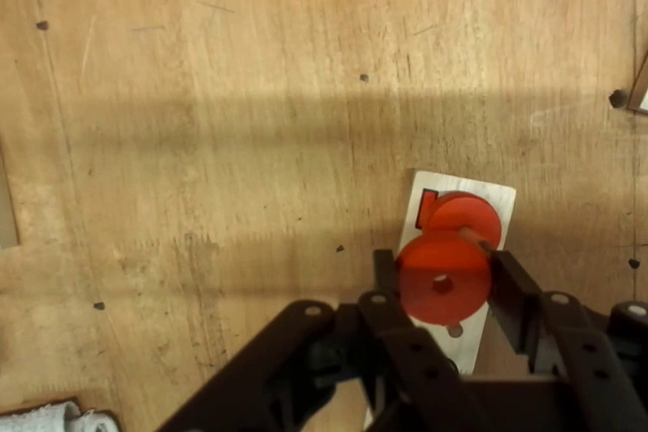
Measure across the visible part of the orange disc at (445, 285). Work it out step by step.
Real size ~ 3.6 cm
Edges: (440, 231), (449, 325)
Size in pixels = sqrt((449 - 440)**2 + (325 - 231)**2) = 94 px
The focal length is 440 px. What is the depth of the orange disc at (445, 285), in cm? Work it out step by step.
Depth = focal length * real size / size in pixels = 440 * 3.6 / 94 = 16.9 cm
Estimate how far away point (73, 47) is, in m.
0.23
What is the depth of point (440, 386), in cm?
8.4
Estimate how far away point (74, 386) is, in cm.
26.3
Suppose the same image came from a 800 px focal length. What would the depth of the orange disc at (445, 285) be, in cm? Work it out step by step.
Depth = focal length * real size / size in pixels = 800 * 3.6 / 94 = 30.6 cm
